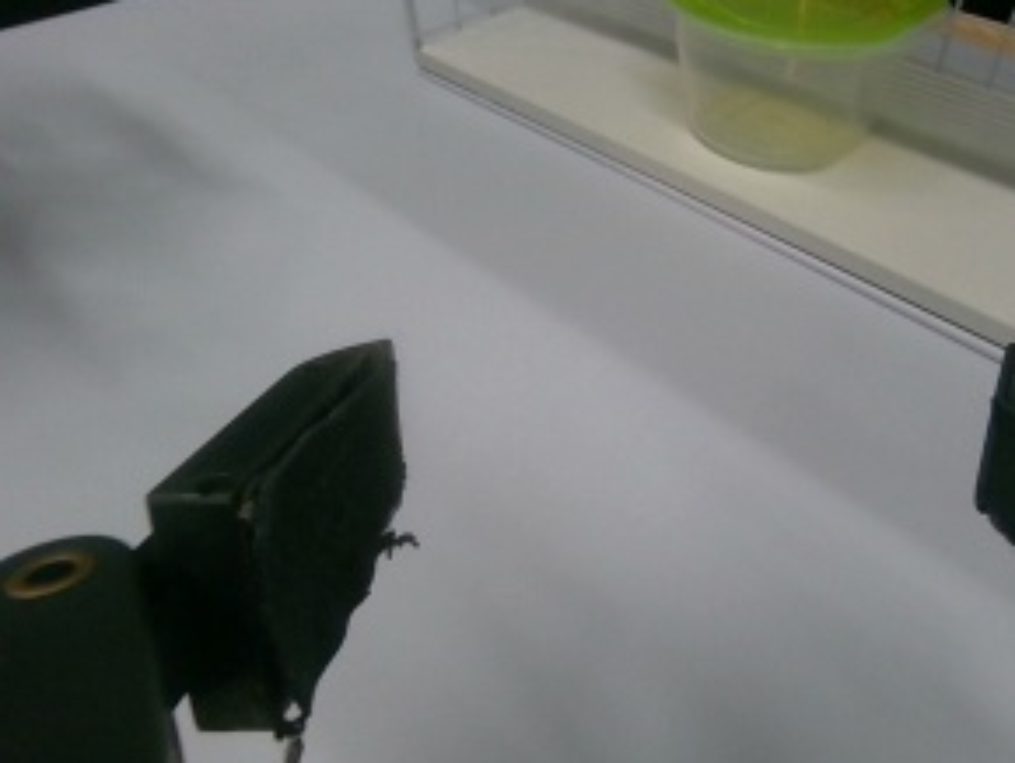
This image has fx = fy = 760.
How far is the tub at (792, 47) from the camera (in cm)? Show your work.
True span ≈ 9.9 cm
Opposite edges: (683, 78), (947, 9)
Apparent span = √((947 - 683)² + (78 - 9)²) = 273 px
Distance = focal length · true span / apparent span = 760 · 9.9 / 273 = 27.6 cm
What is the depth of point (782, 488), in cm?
22.1
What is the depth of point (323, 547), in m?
0.074
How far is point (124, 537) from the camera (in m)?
0.208
